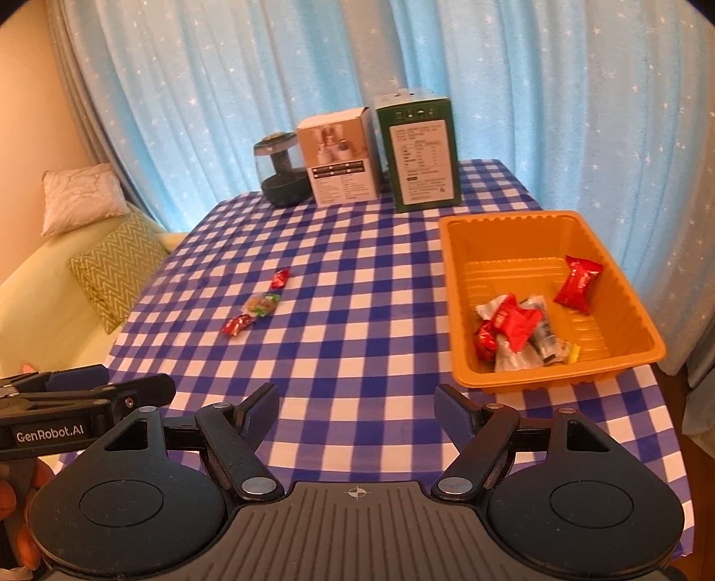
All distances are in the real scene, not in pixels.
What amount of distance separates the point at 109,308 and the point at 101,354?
0.192 meters

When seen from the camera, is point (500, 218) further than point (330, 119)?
No

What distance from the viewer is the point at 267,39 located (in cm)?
68.5

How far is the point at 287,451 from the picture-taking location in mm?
306

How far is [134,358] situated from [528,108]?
3.379 feet

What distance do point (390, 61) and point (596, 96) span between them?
50.9 cm

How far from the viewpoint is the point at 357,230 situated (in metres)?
0.581

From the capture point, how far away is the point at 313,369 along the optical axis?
0.379 m

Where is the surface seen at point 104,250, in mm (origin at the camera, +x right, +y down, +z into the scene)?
(-1013, -235, 1051)

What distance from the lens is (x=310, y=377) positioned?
0.371m

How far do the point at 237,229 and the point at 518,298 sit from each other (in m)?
0.587

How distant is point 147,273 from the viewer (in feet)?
3.863

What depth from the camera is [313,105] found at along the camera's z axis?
0.827 metres

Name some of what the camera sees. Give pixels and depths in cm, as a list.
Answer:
- orange tray (510, 217): 41.1 cm

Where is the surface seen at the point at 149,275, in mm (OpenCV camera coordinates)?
(-851, -139, 1185)

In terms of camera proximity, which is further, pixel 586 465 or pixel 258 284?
pixel 258 284

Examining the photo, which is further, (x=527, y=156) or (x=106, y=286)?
(x=106, y=286)

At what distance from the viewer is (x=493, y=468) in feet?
0.204
